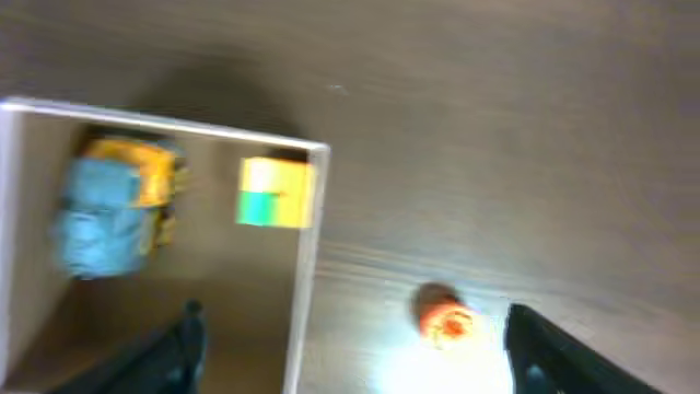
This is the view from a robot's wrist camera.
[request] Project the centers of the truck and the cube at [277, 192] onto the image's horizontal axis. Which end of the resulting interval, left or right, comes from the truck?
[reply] left
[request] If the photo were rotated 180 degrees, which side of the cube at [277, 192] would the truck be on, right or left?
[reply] right
